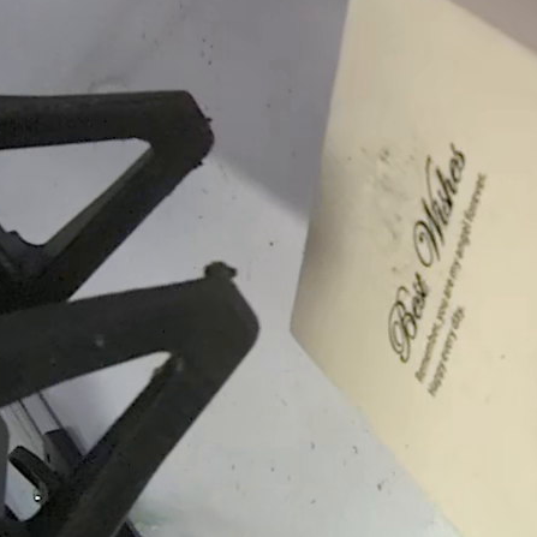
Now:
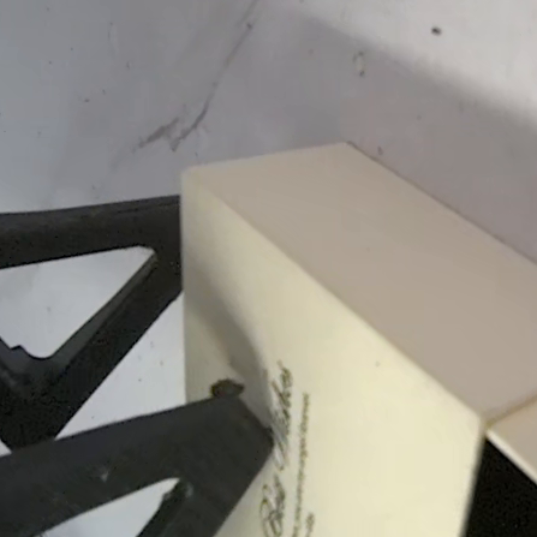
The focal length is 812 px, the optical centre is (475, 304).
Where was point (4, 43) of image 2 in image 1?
out of view
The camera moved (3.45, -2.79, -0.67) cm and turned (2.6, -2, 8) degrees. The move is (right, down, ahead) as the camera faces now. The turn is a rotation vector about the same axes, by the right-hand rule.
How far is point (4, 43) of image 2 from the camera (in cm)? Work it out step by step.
Match in image 1: out of view, so can't triangulate
Depth by eye ≈ 32.5 cm
